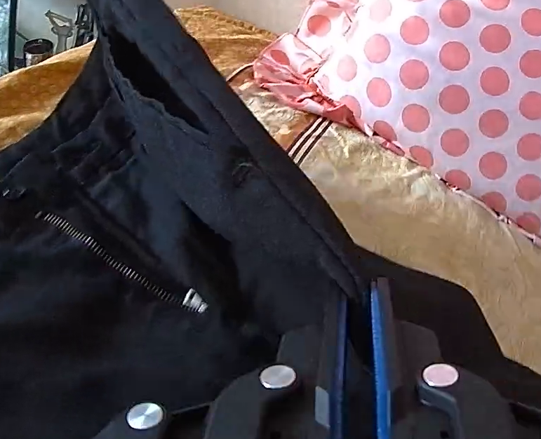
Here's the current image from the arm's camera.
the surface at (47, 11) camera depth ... 651 millimeters
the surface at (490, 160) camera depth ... 378 millimeters
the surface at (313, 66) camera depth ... 472 millimeters
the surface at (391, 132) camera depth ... 418 millimeters
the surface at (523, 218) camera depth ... 389 millimeters
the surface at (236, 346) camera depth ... 221 millimeters
